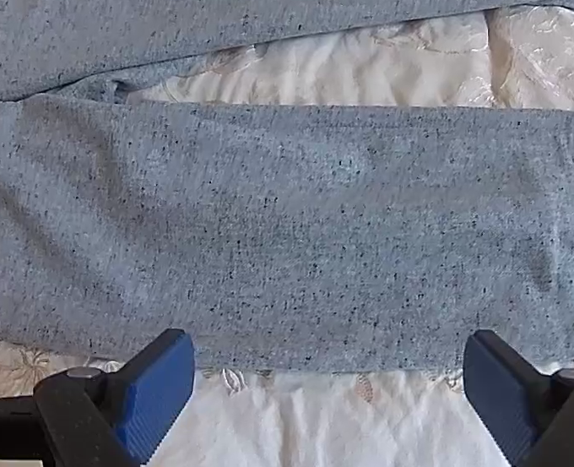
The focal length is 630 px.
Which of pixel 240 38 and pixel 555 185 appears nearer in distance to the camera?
pixel 555 185

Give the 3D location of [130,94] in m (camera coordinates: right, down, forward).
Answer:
(-0.124, -0.108, 0.475)

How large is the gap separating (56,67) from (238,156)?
182 mm

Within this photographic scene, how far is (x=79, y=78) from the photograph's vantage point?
0.464 m

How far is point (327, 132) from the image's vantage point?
1.401 feet

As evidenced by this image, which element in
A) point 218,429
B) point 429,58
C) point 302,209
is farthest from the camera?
point 429,58

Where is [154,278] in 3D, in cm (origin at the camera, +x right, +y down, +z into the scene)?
(-8.6, 2.9, 40.3)

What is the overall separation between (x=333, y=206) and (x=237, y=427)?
14.8 centimetres

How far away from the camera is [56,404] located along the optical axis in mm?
92

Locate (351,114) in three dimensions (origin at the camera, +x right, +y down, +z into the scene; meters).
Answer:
(0.044, -0.082, 0.428)

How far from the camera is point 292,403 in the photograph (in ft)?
1.155

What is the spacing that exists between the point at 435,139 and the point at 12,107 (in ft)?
1.068

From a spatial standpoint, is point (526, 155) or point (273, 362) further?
point (526, 155)

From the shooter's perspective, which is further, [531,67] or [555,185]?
[531,67]

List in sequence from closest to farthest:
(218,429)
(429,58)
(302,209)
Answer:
(218,429) → (302,209) → (429,58)

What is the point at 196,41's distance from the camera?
456 mm

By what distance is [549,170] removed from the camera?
394mm

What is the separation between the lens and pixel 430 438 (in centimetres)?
33.2

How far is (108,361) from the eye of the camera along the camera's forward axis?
0.377m

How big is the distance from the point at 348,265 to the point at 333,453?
11.4 cm

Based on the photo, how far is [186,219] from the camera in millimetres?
400

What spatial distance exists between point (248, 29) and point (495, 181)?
214mm

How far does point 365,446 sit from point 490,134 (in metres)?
0.221
